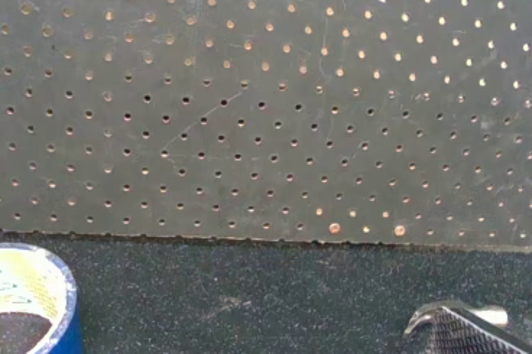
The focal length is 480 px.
The separation between the fingertips and the pegboard at (336, 72) measures 250 millimeters.
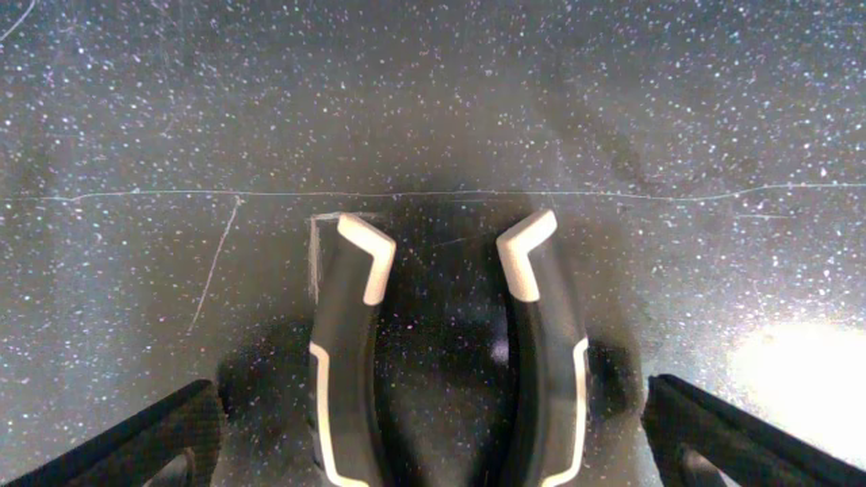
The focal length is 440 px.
The separation between the fingertips and the pliers at (545, 447) measures 26 millimeters.
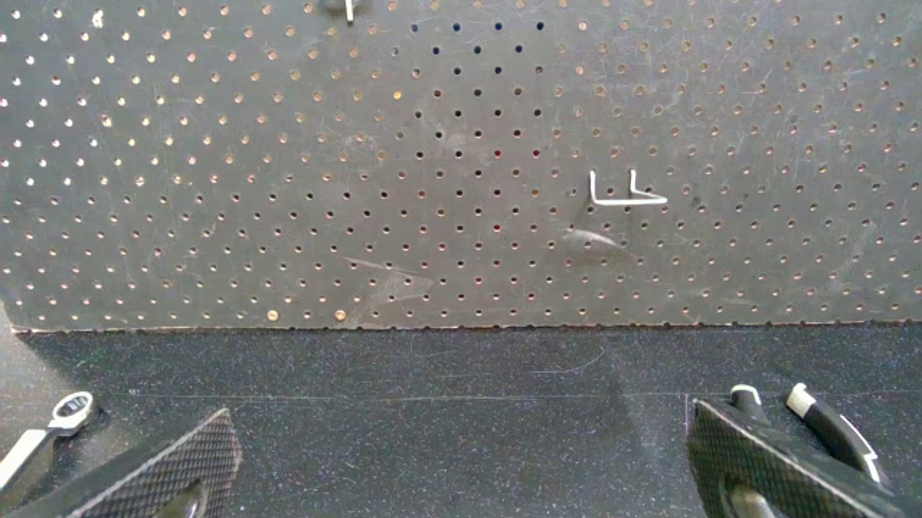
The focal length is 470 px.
The separation between the fingertips and the pegboard at (285, 167) measures 268 millimeters.
